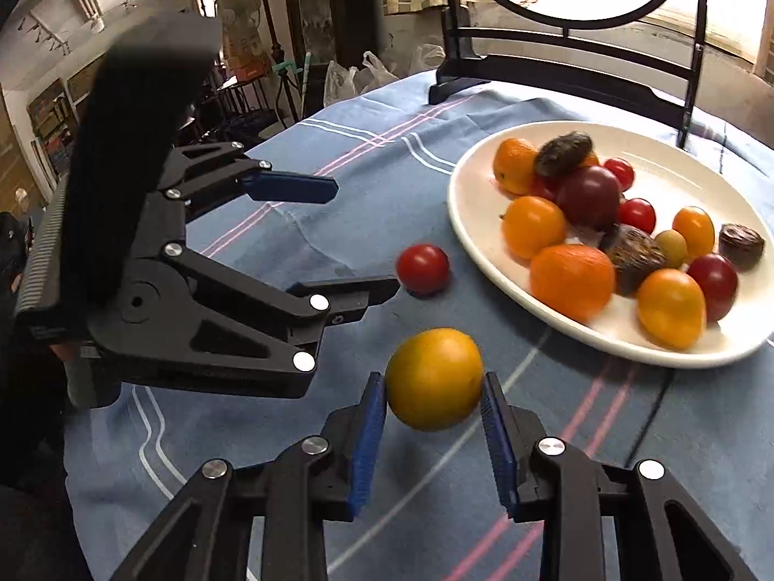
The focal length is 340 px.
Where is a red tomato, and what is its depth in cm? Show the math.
Location: (422, 268)
Edges: (419, 243), (427, 298)
Size in pixels = √((427 − 419)² + (298 − 243)²) = 56 px
Real size ≈ 3.2 cm
Depth = focal length × real size / size in pixels = 340 × 3.2 / 56 = 19.4 cm
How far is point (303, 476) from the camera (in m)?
0.063
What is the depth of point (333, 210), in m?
0.262
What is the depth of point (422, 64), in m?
1.017
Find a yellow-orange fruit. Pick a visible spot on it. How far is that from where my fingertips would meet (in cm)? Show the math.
Where the fingertips would meet: at (437, 389), depth ≈ 12.9 cm
Yellow-orange fruit: at (435, 378), depth ≈ 11.2 cm
Forward = object depth − fingertip depth = 11.2 − 12.9 = -1.7 cm
Right of the fingertips ≈ -0.1 cm
Down from the fingertips ≈ -0.9 cm
Distance = √(forward² + right² + down²) = √((-1.7)² + (-0.1)² + (-0.9)²) = 1.9 cm
